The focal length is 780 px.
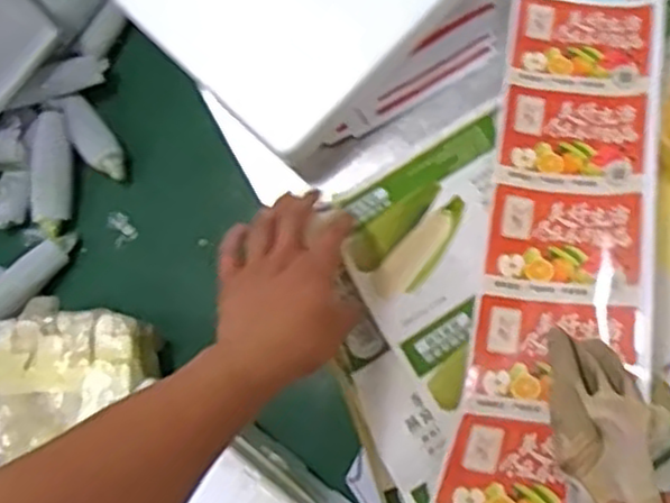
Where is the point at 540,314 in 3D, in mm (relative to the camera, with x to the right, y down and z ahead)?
(174, 53, 650)

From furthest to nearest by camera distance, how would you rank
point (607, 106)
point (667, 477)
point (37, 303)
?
point (37, 303) → point (607, 106) → point (667, 477)

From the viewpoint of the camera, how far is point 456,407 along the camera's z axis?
25.42 inches

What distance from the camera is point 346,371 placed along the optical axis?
0.664 metres

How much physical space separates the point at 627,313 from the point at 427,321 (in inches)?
6.54

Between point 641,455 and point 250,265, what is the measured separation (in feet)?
1.041

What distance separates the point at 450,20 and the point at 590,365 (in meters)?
0.362

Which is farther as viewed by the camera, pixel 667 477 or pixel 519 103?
pixel 519 103

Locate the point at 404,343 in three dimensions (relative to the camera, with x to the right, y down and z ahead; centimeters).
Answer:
(6.1, 7.4, 66.6)

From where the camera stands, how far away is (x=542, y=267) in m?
0.661

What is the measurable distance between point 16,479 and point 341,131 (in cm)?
41.7

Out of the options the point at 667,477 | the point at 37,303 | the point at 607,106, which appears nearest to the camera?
the point at 667,477

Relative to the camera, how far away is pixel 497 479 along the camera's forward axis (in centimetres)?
59.2

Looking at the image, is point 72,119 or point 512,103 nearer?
point 512,103

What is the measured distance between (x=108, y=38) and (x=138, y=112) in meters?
0.174

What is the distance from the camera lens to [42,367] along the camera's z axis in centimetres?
141.3

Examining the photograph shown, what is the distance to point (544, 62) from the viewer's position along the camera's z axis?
27.79 inches

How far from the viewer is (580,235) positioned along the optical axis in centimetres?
65.9

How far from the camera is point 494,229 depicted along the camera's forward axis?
2.222 ft

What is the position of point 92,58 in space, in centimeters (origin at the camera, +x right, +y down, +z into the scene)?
(-47.3, -38.9, 161.8)

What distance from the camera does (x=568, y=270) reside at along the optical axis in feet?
2.133

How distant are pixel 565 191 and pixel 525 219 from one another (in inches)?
1.70
